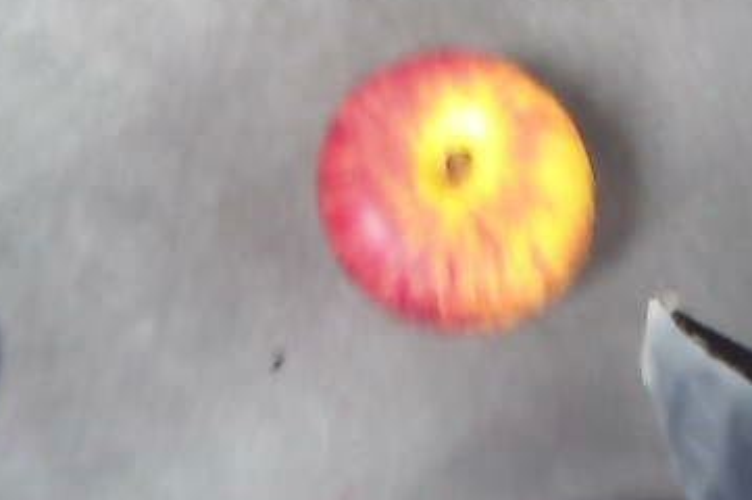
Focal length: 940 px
Approach-axis distance from fingertips to the apple at (455,167), please. [centimeters] Roughly is fine.
Roughly 9cm
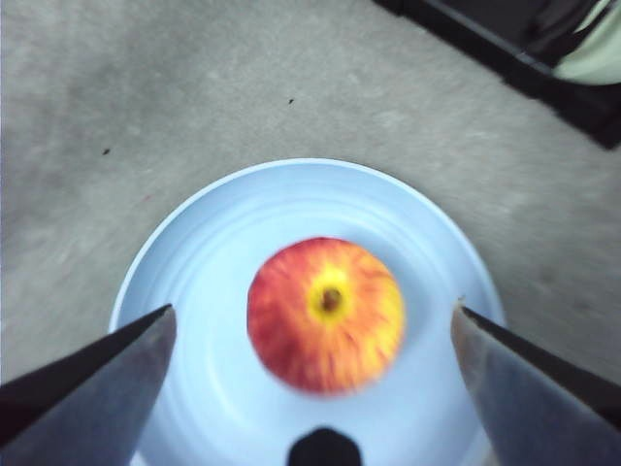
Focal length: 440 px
Approach-axis distance from fingertips to the apple, please. [centimeters] Roughly is fine.
Roughly 4cm
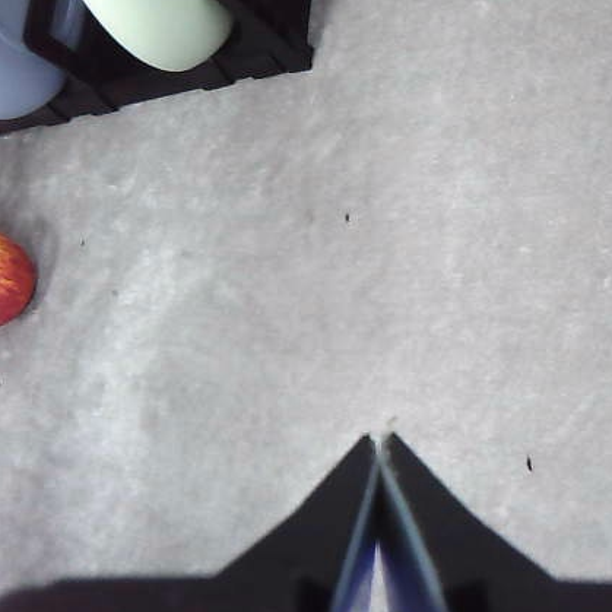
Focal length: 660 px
Approach-axis distance from fingertips to the black plate rack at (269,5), please. [centimeters] Roughly is fine.
Roughly 28cm
